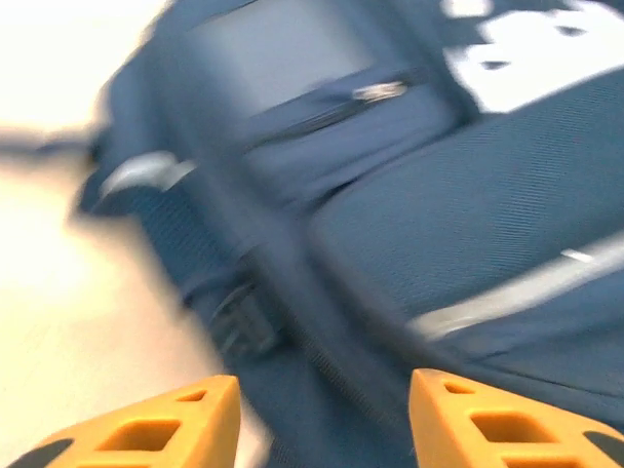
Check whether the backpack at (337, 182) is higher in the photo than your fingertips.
Yes.
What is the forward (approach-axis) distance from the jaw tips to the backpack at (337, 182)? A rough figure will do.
Close to 5 inches.
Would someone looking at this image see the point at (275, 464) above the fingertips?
No.
